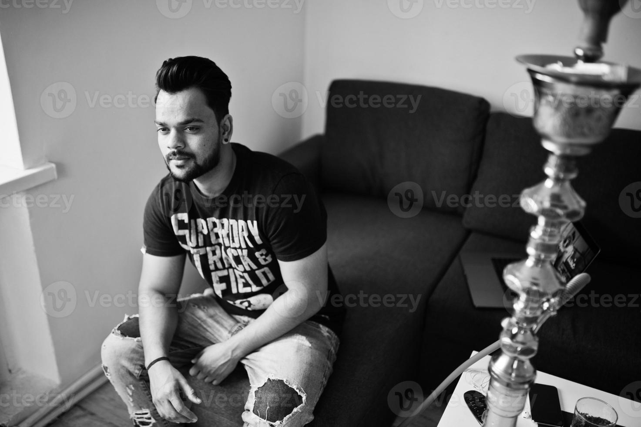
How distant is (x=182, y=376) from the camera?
4.29 ft

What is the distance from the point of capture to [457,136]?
210 cm

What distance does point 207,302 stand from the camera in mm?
1543

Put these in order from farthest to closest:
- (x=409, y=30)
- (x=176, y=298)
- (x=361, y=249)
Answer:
(x=409, y=30) > (x=361, y=249) > (x=176, y=298)

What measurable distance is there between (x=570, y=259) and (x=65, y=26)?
1.60 m

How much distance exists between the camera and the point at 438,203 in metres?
2.21

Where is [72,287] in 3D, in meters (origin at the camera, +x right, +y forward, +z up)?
(-0.78, 1.68, -0.23)

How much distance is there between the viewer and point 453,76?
232cm

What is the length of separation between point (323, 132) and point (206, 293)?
1215 millimetres

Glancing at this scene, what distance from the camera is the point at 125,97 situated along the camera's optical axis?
1698mm

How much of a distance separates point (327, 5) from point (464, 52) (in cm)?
68

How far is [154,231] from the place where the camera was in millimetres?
1417

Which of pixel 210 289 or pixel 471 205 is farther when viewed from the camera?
pixel 471 205

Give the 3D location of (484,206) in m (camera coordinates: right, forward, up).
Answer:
(0.63, 2.03, 0.03)

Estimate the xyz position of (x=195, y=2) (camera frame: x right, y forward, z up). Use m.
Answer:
(-0.44, 1.88, 0.74)

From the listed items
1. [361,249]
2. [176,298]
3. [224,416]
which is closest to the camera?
[224,416]

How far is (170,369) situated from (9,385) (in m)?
0.79

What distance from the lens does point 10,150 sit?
1438 millimetres

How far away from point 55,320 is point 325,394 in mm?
902

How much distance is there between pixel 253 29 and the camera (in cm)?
221

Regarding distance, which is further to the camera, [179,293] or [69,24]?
[179,293]

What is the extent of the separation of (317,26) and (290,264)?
5.27 feet

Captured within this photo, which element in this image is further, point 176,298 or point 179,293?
point 179,293
